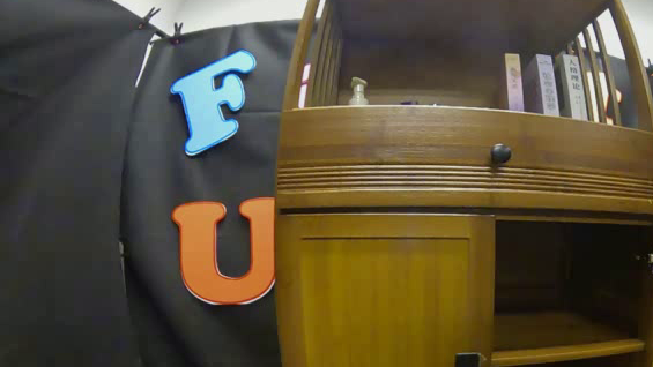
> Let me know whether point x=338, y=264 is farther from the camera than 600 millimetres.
No.
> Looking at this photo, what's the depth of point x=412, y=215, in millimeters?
418
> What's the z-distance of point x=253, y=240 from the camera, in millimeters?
907
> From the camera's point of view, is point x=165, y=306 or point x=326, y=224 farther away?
point x=165, y=306
